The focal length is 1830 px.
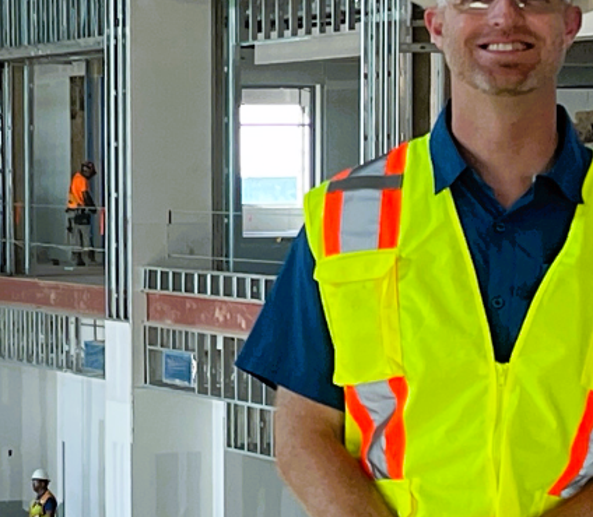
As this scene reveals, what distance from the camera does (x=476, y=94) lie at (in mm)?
2892

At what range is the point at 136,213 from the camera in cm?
2276

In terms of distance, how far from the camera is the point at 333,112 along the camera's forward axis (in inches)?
1107

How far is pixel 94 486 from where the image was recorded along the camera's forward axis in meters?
26.8

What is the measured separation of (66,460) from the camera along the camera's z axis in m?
27.7

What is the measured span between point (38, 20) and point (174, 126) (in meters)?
3.97

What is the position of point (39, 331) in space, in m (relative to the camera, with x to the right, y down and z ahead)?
(-3.68, 1.05, 26.16)

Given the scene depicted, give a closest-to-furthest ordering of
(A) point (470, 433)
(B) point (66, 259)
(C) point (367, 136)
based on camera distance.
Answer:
(A) point (470, 433) < (C) point (367, 136) < (B) point (66, 259)

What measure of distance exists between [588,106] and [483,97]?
73.2 feet

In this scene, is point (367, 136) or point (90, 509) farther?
point (90, 509)

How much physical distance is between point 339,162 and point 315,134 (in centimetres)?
59

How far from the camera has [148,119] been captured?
22.6 meters

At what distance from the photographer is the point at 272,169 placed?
27.9 meters

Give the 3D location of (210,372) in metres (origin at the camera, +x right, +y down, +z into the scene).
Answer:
(-1.02, 1.35, 21.68)

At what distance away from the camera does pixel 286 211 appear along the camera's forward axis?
27533 mm

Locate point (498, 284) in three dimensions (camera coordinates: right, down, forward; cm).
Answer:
(31, 4, 281)

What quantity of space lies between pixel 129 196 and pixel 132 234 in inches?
18.6

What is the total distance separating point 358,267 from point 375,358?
0.46ft

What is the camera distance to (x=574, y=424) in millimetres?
2774

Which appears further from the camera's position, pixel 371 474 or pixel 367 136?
pixel 367 136

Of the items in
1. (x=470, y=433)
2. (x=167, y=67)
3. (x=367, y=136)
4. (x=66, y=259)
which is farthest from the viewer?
(x=66, y=259)

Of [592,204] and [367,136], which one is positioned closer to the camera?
[592,204]

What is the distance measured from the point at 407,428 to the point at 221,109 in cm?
2051
